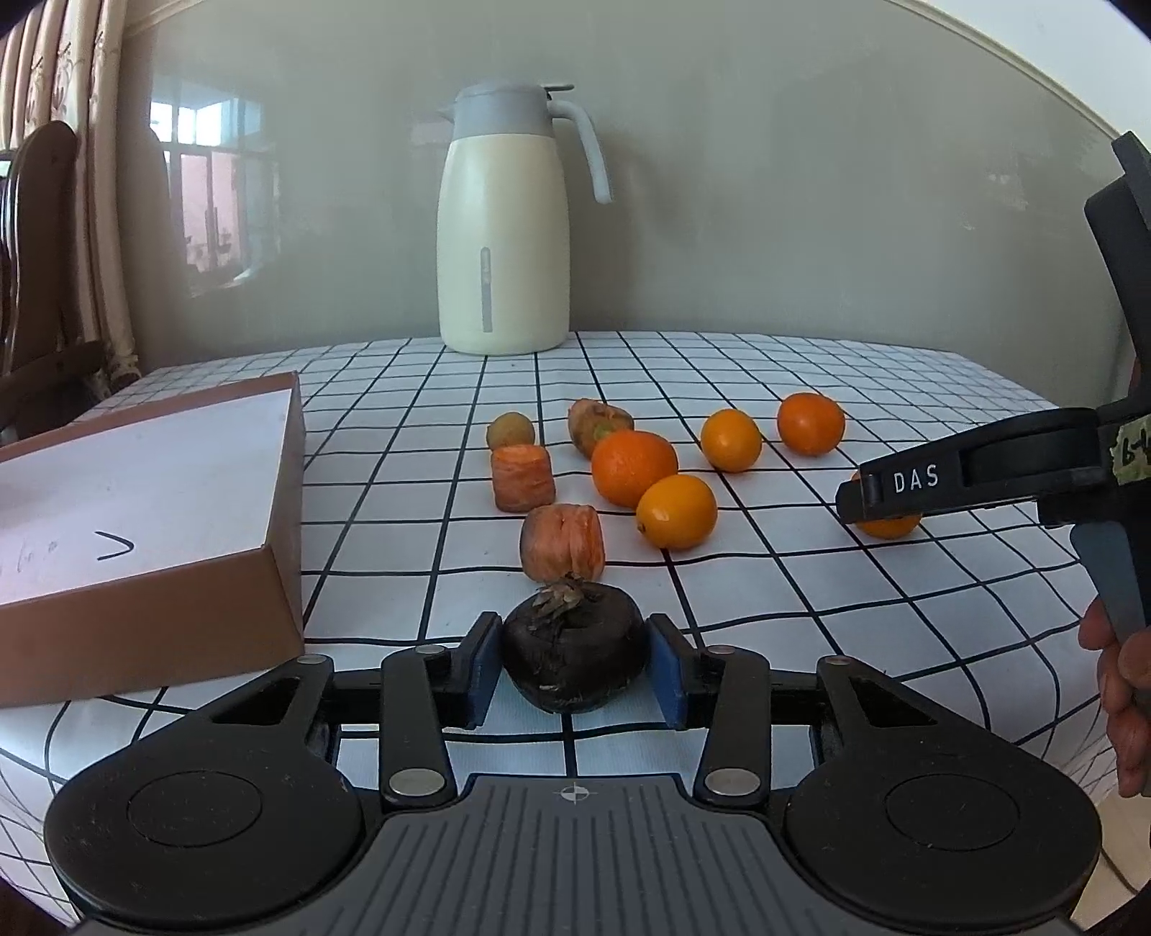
[request] Under the rule 'ignore the cream thermos jug unless it is the nearer of it and the dark round fruit at (569, 661) to the lens', is the cream thermos jug ignored?
[reply] yes
[request] If the image is covered over from the bottom upward, is the dark round fruit at (569, 661) hidden before the cream thermos jug?
[reply] yes
[request] Suppose the image is a map with north at the bottom. Is the cream thermos jug north of the dark round fruit at (569, 661)?
[reply] no
[request] If this photo were printed on thin paper and viewed from the back against a light, which side would the brown box at (149, 524) be on, left or right?
[reply] right
